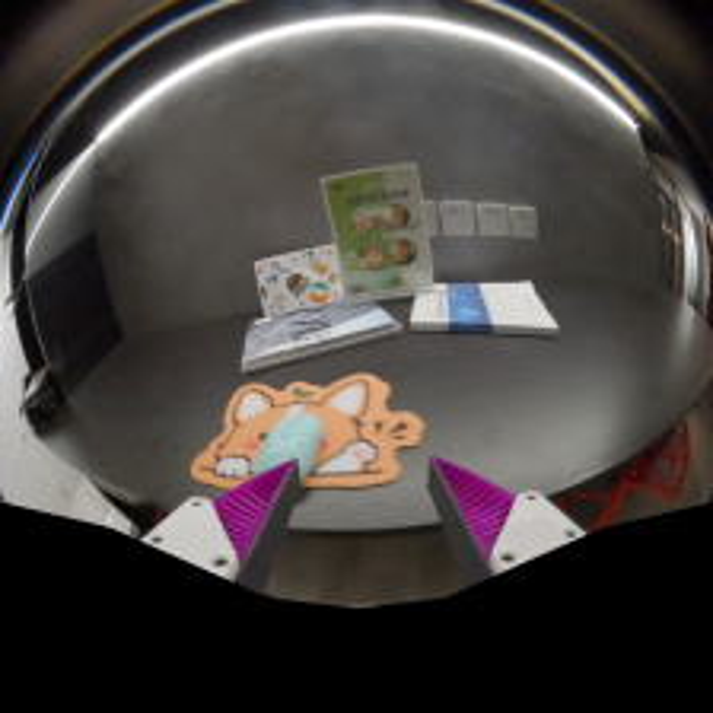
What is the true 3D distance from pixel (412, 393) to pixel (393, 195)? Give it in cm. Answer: 42.6cm.
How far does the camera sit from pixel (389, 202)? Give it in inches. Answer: 21.1in.
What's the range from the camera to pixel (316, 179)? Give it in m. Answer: 0.576m.
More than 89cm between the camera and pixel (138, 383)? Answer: No.
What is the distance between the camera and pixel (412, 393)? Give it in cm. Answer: 36.8cm.
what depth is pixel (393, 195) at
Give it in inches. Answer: 20.8in.
